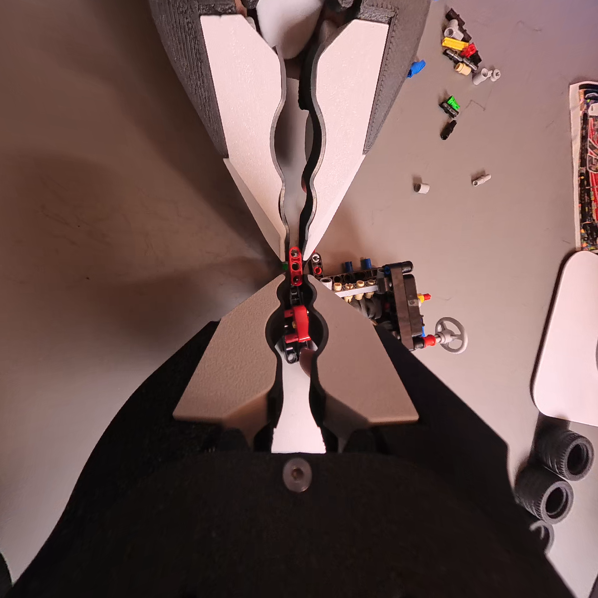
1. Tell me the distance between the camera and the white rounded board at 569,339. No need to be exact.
roughly 25 centimeters
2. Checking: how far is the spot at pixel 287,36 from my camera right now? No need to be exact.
roughly 10 centimeters
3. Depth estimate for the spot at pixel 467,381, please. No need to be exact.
roughly 23 centimeters
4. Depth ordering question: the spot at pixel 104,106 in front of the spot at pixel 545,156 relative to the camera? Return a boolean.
true
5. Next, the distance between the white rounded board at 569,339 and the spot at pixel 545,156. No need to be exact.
roughly 18 centimeters
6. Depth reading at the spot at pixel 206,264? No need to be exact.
roughly 17 centimeters
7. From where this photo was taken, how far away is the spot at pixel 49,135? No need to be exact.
roughly 14 centimeters
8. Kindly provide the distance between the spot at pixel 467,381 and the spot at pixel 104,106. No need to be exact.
roughly 34 centimeters
